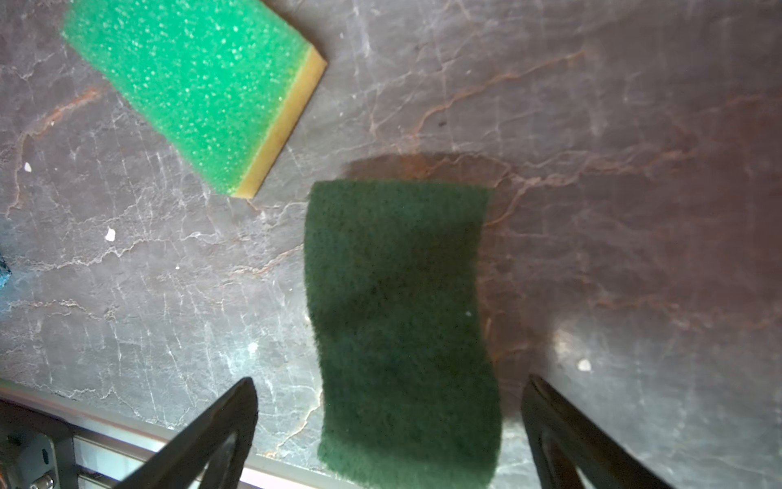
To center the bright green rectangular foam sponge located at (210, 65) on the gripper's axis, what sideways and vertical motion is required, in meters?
0.072 meters to the left; 0.097 meters up

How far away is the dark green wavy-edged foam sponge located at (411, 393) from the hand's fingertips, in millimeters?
about 10 millimeters

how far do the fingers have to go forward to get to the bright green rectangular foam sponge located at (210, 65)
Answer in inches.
about 2.6 inches

